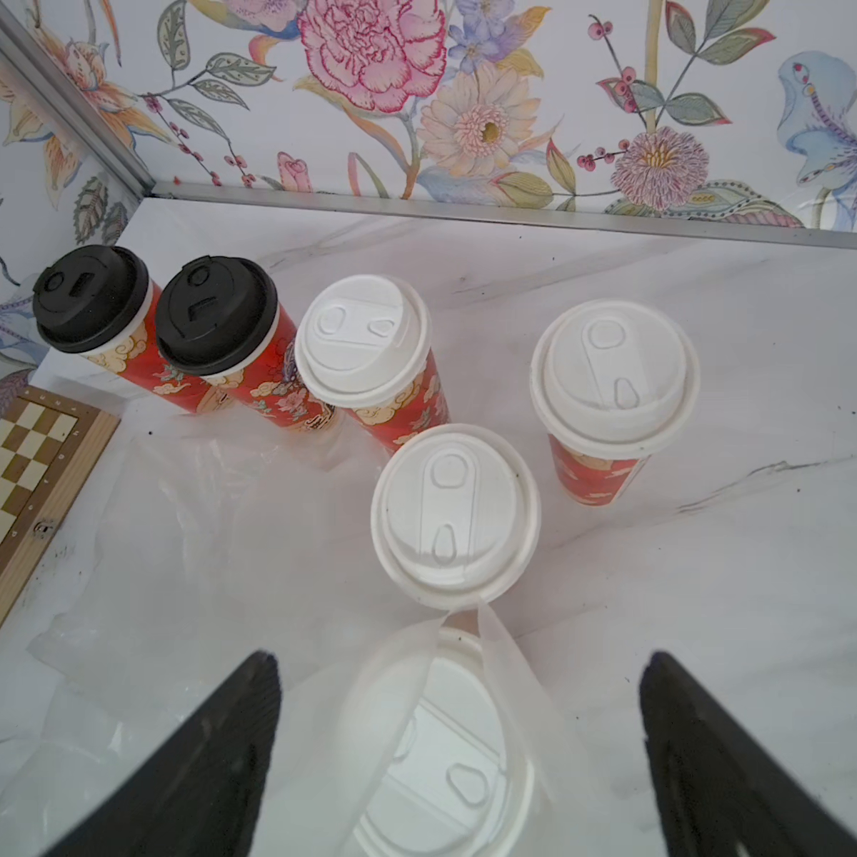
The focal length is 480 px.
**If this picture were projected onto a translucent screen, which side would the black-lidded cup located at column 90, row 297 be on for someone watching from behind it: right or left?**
right

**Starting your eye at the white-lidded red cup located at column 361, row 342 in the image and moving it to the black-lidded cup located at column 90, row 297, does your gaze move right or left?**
left

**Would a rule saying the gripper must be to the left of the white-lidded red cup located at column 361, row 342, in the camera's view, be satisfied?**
no

